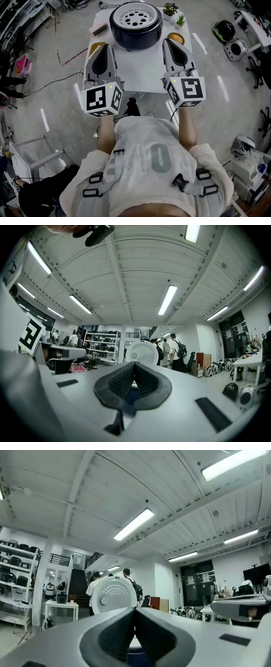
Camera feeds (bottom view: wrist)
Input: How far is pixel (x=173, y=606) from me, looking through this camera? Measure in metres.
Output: 4.012 m
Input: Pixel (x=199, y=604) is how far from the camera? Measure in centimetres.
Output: 400.9 cm
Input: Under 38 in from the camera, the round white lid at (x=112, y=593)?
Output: yes
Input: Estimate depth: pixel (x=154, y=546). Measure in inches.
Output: 146.5 in
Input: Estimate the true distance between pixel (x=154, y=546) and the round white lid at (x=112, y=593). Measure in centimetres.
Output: 341.5 cm
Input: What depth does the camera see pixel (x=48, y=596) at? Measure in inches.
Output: 204.9 in
